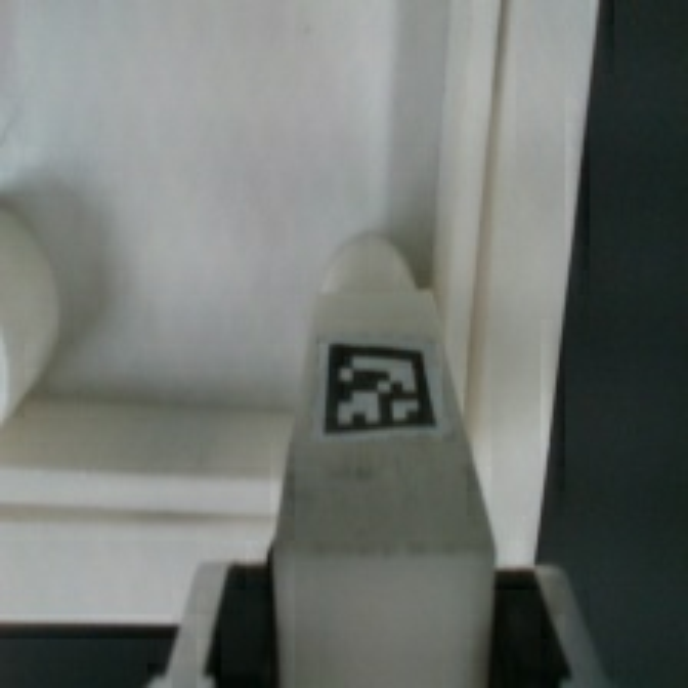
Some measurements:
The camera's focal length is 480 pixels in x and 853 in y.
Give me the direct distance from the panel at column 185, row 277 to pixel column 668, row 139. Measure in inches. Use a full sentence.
The distance from the panel at column 185, row 277 to pixel column 668, row 139 is 5.9 inches.
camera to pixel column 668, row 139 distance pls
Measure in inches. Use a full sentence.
From the look of it, pixel column 668, row 139 is 5.8 inches from the camera.
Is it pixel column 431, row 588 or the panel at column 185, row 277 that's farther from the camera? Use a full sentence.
Between pixel column 431, row 588 and the panel at column 185, row 277, the greater distance from the camera belongs to the panel at column 185, row 277.
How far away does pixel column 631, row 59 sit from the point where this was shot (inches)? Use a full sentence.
The range from the camera to pixel column 631, row 59 is 5.6 inches.
